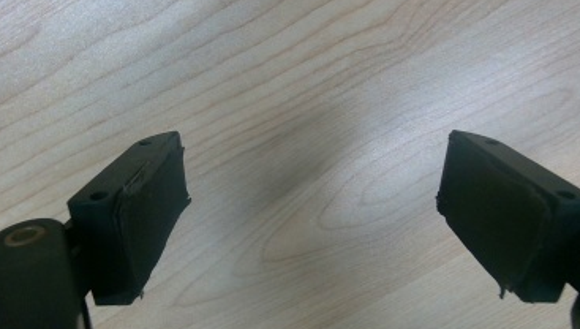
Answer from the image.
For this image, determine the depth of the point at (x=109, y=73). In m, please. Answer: Approximately 0.140 meters.
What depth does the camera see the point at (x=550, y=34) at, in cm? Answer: The depth is 14.5 centimeters.
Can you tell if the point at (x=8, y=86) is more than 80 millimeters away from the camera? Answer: yes
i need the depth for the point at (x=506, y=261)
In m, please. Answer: Maybe 0.079 meters.
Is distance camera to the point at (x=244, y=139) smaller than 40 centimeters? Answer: yes
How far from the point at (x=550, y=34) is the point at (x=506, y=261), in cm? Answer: 12.0 centimeters or so.
